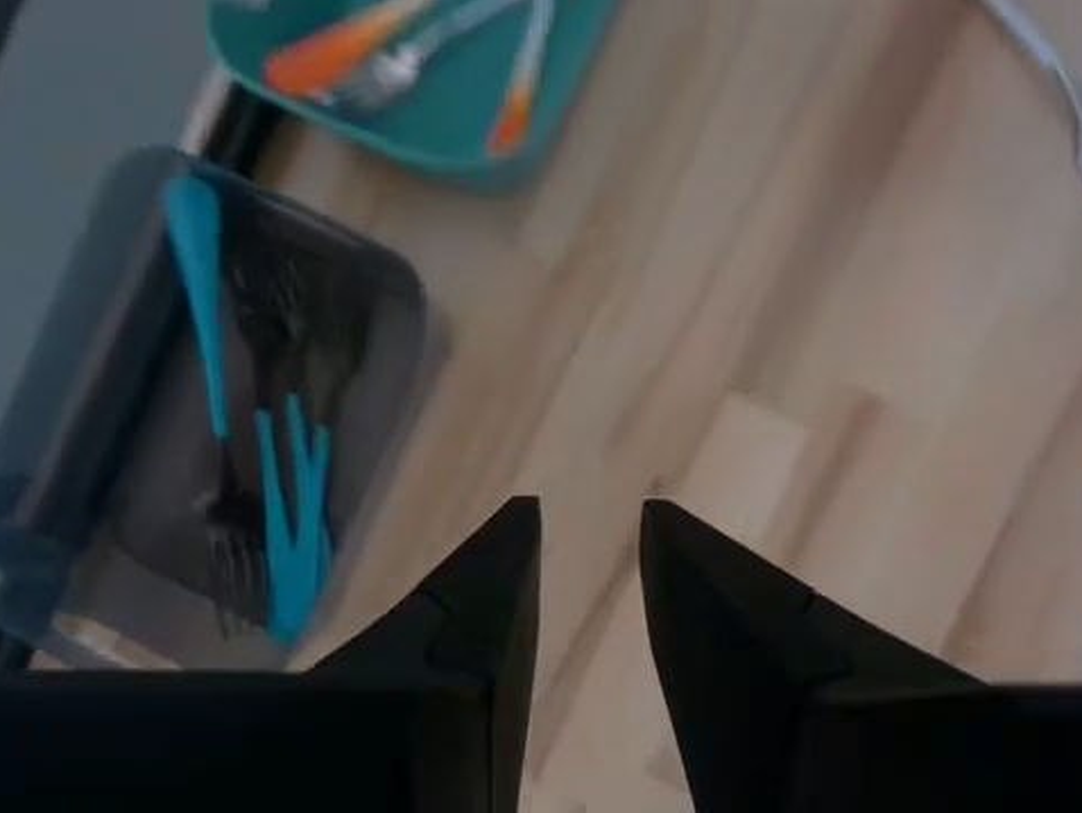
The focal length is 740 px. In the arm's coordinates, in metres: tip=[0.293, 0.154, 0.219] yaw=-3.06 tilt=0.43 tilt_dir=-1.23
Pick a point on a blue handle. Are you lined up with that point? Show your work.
Blue handle: pixel (193, 202)
Going straight down, the gripper lands at: (622, 488)
Gap right in the image ≈ -0.172 m
Gap up in the image ≈ 0.119 m
Image right, in the arm's axes = (cos(yaw), sin(yaw)) = (cos(-3.06), sin(-3.06)) = (-0.997, -0.082)
Image up, in the arm's axes = (-sin(yaw), cos(yaw)) = (0.082, -0.997)
Move = gap right · image right + gap up · image up = -0.172 · (-0.997, -0.082) + 0.119 · (0.082, -0.997) = (0.181, -0.105) m
Target = tip + move = (0.293, 0.154) + (0.181, -0.105) = (0.474, 0.049) m
Distance to move = √(0.181² + (-0.105)²) = 0.209 m
Lined up (within 0.02 m)? 0.209 ≥ 0.02, so no
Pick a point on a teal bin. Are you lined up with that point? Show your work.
Teal bin: pixel (424, 132)
Going straight down, the gripper lands at: (622, 488)
Gap right in the image ≈ -0.090 m
Gap up in the image ≈ 0.168 m
Image right, in the arm's axes = (cos(yaw), sin(yaw)) = (cos(-3.06), sin(-3.06)) = (-0.997, -0.082)
Image up, in the arm's axes = (-sin(yaw), cos(yaw)) = (0.082, -0.997)
Move = gap right · image right + gap up · image up = -0.090 · (-0.997, -0.082) + 0.168 · (0.082, -0.997) = (0.104, -0.160) m
Target = tip + move = (0.293, 0.154) + (0.104, -0.160) = (0.397, -0.006) m
Distance to move = √(0.104² + (-0.160)²) = 0.191 m
Lined up (within 0.02 m)? 0.191 ≥ 0.02, so no
